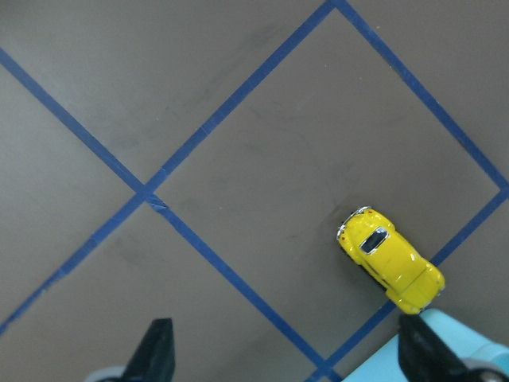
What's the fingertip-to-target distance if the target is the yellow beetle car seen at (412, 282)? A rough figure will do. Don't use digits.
one hundred ninety-six millimetres
